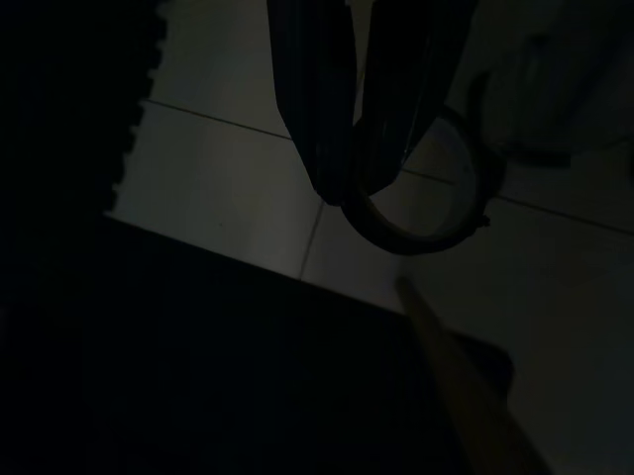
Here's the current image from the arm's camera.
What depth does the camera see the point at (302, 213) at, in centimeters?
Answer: The camera is 71.2 cm from the point at (302, 213).
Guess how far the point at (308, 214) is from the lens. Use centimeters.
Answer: About 71.0 cm from the camera.
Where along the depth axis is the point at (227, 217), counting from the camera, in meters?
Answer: Roughly 0.746 m.
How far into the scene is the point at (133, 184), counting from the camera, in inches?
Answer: Looks like 31.2 in.
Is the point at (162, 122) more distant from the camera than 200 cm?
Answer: No.
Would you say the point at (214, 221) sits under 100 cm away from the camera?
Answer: Yes.
